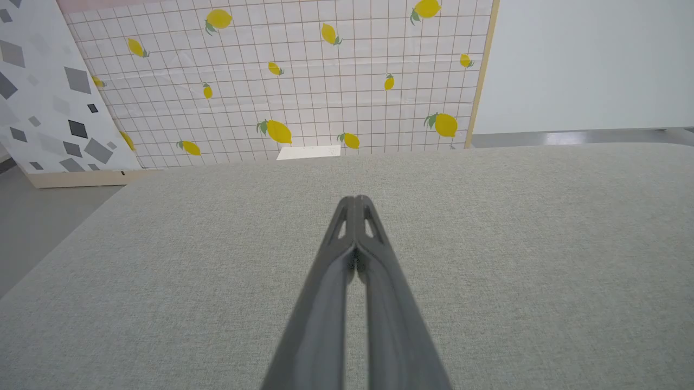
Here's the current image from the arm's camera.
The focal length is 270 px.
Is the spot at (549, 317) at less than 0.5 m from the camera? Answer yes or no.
yes
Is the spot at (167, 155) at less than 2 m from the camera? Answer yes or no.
yes
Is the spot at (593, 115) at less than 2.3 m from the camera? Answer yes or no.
yes
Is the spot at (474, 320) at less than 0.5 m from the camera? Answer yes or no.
yes
